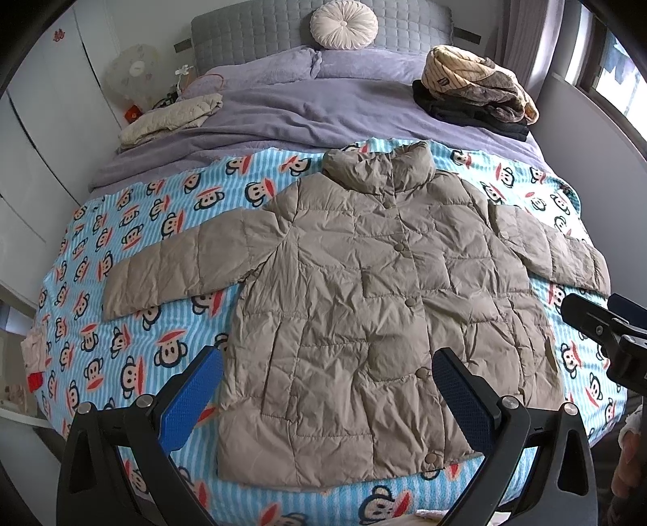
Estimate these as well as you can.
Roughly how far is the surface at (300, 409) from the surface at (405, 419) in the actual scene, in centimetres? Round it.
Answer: 14
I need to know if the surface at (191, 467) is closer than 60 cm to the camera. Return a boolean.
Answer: true
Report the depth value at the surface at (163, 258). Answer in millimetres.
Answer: 430
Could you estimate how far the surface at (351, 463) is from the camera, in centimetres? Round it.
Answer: 25
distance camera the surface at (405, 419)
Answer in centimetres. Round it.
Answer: 27
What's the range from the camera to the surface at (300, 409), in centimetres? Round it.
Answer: 29
